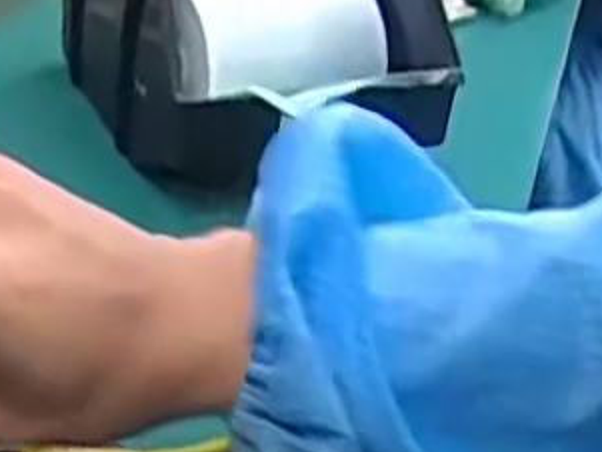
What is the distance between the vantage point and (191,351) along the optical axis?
0.35 m

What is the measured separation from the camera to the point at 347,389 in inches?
13.31

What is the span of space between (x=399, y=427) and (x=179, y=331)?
0.07 metres

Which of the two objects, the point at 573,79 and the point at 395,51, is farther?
the point at 573,79

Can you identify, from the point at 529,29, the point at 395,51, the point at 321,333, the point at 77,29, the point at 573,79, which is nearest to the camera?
the point at 321,333

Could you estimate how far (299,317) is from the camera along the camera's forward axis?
32.7 centimetres

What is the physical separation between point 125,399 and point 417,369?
0.08 metres

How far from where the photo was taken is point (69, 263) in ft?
1.06

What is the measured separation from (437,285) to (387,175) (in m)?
0.07

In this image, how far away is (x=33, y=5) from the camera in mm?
882

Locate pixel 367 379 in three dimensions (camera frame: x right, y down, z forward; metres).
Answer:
(0.017, 0.041, 0.340)

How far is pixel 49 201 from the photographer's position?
33.6 cm

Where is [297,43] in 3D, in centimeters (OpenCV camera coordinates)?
(-0.2, -8.9, 61.3)

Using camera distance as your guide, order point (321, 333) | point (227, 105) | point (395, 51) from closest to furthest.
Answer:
point (321, 333), point (227, 105), point (395, 51)

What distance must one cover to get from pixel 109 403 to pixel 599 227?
0.15m

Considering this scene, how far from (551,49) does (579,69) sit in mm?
328

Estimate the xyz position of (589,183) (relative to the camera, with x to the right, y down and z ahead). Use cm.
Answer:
(29.7, -4.4, 133.9)

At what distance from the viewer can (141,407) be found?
0.35 metres

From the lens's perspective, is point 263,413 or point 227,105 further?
point 227,105

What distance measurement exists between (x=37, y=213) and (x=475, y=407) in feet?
0.45

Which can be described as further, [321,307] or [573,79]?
[573,79]

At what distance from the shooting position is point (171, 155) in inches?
23.78

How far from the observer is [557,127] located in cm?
123.8
